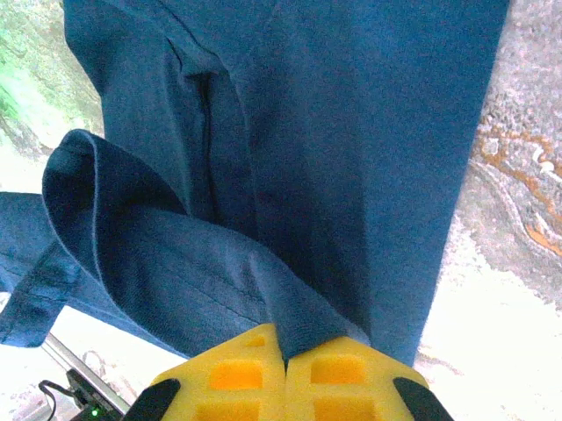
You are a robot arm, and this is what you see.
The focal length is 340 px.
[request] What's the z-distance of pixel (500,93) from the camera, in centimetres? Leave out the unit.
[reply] 10.8
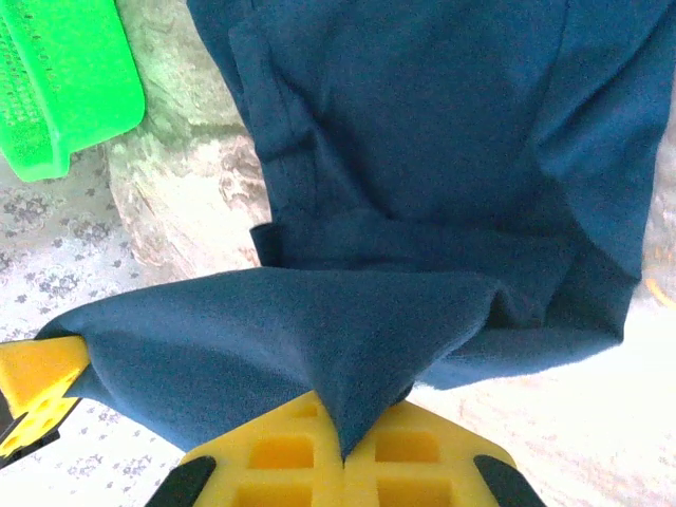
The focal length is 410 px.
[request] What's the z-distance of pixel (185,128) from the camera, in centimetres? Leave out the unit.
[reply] 37.3
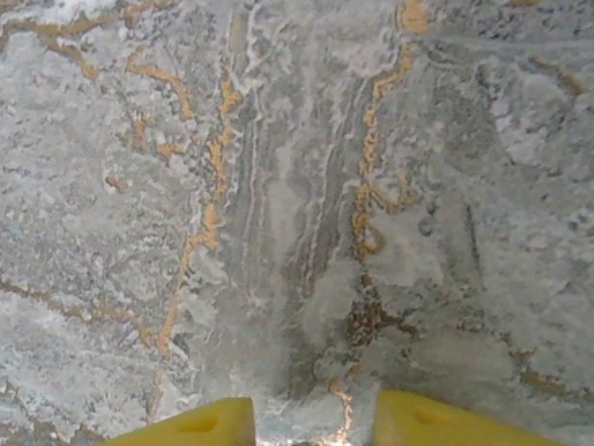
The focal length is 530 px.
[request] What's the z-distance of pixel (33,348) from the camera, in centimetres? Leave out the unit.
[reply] 11.9
